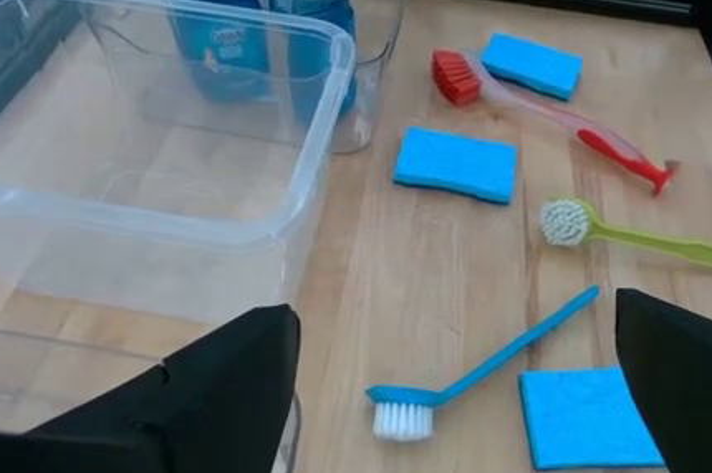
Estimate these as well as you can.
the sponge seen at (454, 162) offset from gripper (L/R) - 0.035 m right
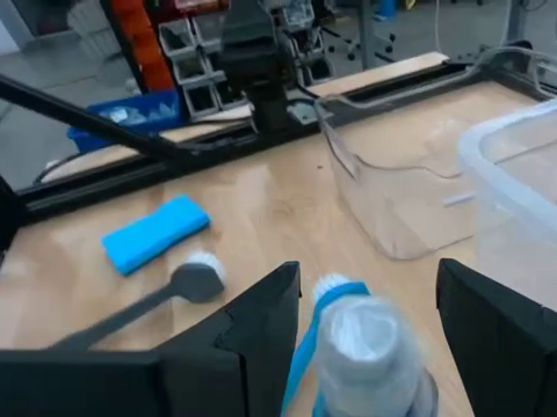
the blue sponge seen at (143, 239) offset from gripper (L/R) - 0.208 m left
